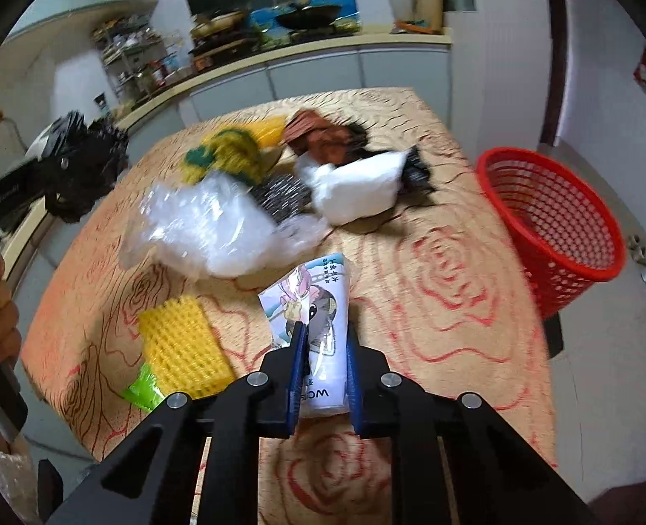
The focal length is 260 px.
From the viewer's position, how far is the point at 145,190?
0.355m

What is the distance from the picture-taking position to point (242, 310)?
17.2cm

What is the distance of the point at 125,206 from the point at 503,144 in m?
1.171

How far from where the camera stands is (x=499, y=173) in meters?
0.260

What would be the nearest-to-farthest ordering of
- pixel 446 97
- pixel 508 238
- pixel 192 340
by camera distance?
pixel 192 340 < pixel 508 238 < pixel 446 97

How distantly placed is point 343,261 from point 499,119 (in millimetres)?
986

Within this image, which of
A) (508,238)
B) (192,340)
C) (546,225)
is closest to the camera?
(192,340)

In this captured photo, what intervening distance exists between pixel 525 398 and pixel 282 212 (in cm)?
19.8

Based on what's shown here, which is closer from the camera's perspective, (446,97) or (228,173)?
(228,173)

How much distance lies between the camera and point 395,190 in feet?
0.489

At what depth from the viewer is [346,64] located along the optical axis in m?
0.804

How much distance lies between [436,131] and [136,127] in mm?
932

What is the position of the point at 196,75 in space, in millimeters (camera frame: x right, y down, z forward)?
(-549, -816, 827)

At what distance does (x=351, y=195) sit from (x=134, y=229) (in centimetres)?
15.2

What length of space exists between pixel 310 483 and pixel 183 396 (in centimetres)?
8.5

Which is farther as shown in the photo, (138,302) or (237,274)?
(138,302)

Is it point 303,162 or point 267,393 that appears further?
point 303,162

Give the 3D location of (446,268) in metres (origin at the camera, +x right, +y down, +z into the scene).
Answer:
(0.083, 0.003, 0.162)

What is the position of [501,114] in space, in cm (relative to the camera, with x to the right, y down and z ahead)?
(63.8, -53.7, 66.8)

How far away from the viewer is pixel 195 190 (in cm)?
14.5

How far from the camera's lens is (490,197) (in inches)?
7.59

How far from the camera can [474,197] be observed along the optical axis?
200mm

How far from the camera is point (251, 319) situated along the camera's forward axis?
0.166 meters
